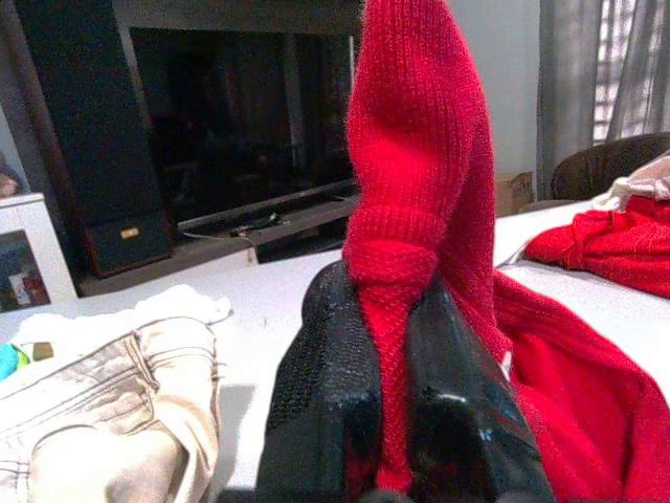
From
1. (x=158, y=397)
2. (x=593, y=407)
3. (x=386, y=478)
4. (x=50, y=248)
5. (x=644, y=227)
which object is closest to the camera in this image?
(x=386, y=478)

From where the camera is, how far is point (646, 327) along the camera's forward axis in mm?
438

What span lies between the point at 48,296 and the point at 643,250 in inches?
50.47

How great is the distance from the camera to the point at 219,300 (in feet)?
2.067

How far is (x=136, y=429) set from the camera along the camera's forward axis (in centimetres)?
29.7

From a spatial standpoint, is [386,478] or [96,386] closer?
[386,478]

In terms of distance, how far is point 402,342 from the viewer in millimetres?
66

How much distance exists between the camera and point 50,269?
1.099m

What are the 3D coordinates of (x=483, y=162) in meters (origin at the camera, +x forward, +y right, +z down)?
(0.085, 0.030, -0.018)

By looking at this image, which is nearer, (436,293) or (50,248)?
(436,293)

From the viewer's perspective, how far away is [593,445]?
0.204 m

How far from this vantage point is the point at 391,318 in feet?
0.221

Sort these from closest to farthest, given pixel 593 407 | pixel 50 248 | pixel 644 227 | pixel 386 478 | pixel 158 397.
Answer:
pixel 386 478, pixel 593 407, pixel 158 397, pixel 644 227, pixel 50 248

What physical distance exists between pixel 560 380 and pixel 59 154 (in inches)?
50.18

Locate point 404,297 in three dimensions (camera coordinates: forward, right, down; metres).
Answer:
(0.068, 0.011, 0.007)

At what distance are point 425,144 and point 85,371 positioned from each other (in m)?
0.366

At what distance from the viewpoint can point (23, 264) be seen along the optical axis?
3.686ft

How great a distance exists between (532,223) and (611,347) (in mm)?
530

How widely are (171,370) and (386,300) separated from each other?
0.938 feet

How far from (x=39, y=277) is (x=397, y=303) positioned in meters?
1.301

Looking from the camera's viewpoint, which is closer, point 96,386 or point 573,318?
point 573,318

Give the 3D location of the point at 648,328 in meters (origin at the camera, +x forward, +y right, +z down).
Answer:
(0.435, 0.324, 0.080)

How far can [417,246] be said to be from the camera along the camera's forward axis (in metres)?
0.069
